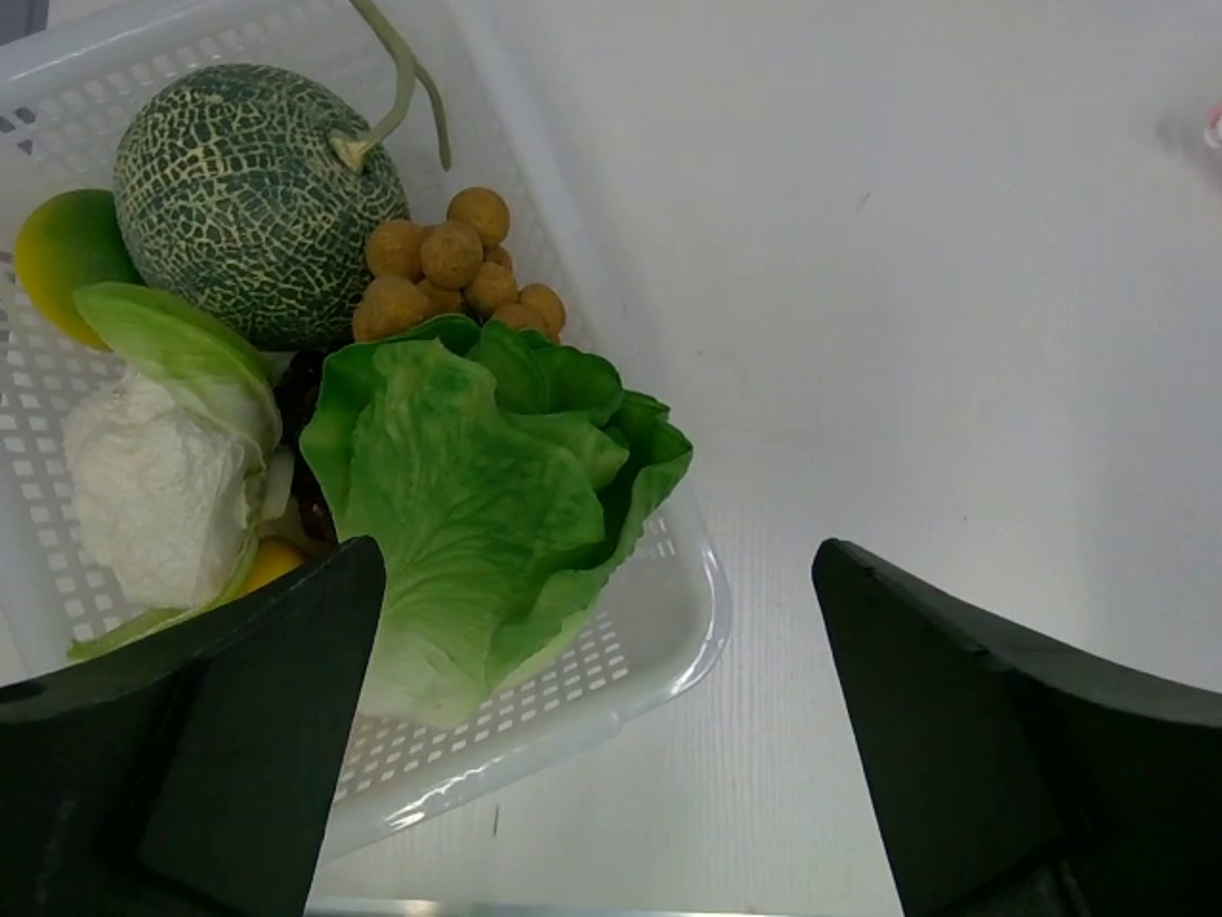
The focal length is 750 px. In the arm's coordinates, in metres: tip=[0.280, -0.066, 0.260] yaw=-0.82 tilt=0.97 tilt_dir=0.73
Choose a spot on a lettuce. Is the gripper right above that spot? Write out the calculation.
Lettuce: at (478, 497)
Spot straight below the gripper: (598, 555)
Offset right in the picture ≈ -0.037 m
Offset up in the picture ≈ 0.017 m
Picture right, in the arm's axes = (cos(yaw), sin(yaw)) = (cos(-0.82), sin(-0.82)) = (0.682, -0.731)
Picture up, in the arm's axes = (-sin(yaw), cos(yaw)) = (0.731, 0.682)
Move = offset right × picture right + offset up × picture up = -0.037 × (0.682, -0.731) + 0.017 × (0.731, 0.682) = (-0.013, 0.039) m
New position = tip + move = (0.280, -0.066) + (-0.013, 0.039) = (0.267, -0.027) m
Length of the move = √((-0.013)² + 0.039²) = 0.041 m
Lined up (within 0.02 m)? 0.041 ≥ 0.02, so no
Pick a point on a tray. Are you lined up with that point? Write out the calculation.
Tray: at (671, 640)
Spot straight below the gripper: (598, 555)
Offset right in the picture ≈ 0.030 m
Offset up in the picture ≈ -0.035 m
Picture right, in the arm's axes = (cos(yaw), sin(yaw)) = (cos(-0.82), sin(-0.82)) = (0.682, -0.731)
Picture up, in the arm's axes = (-sin(yaw), cos(yaw)) = (0.731, 0.682)
Move = offset right × picture right + offset up × picture up = 0.030 × (0.682, -0.731) + (-0.035) × (0.731, 0.682) = (-0.005, -0.046) m
New position = tip + move = (0.280, -0.066) + (-0.005, -0.046) = (0.275, -0.112) m
Length of the move = √((-0.005)² + (-0.046)²) = 0.046 m
Lined up (within 0.02 m)? 0.046 ≥ 0.02, so no
